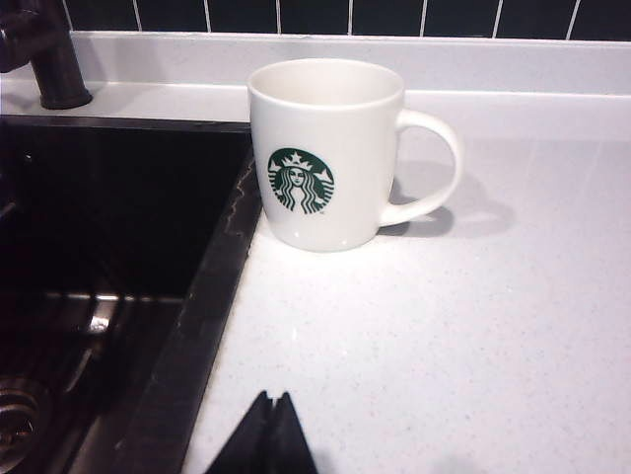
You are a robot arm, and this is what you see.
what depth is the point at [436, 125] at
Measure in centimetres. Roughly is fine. 24 centimetres
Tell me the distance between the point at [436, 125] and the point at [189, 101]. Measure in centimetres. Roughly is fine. 32 centimetres
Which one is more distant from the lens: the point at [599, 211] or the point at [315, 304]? the point at [599, 211]
